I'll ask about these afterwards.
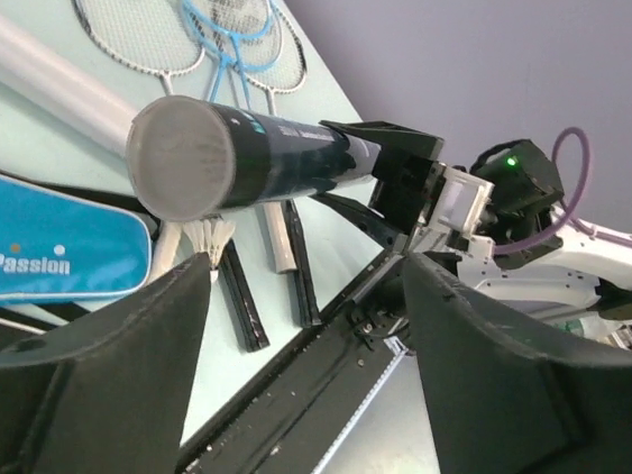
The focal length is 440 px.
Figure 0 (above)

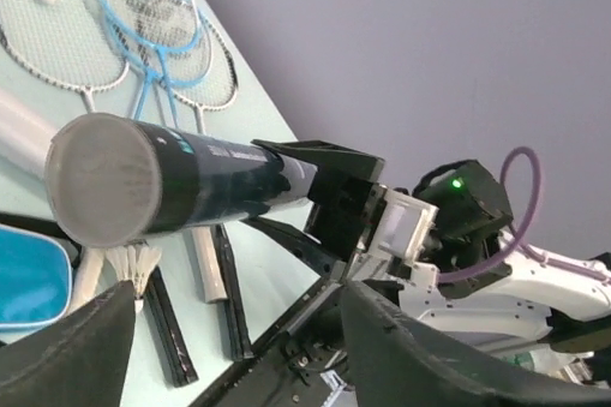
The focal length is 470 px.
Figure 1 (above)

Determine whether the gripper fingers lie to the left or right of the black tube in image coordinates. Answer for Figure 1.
right
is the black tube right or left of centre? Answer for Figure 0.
left
